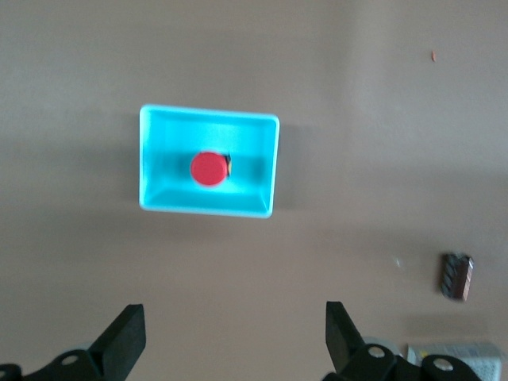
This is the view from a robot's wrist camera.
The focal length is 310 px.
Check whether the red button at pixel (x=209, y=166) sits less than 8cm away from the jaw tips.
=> No
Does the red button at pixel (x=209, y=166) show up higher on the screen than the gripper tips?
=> Yes
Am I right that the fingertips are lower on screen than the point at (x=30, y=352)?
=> No
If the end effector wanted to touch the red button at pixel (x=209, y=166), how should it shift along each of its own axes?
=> Left: 3.8cm, up: 7.7cm, forward: 15.9cm
